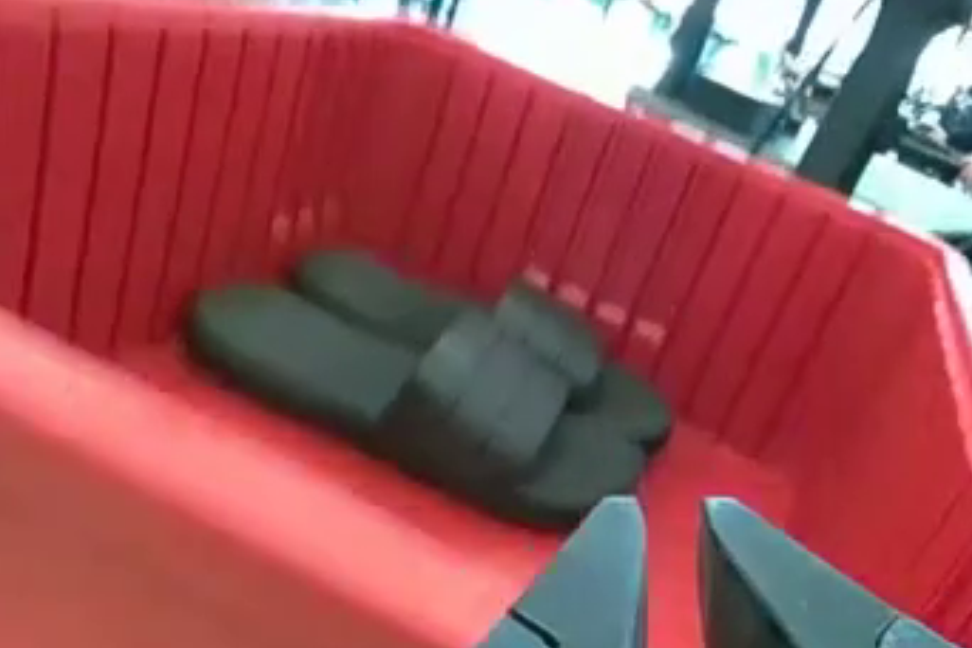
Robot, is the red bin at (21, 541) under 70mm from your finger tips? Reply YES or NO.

NO.

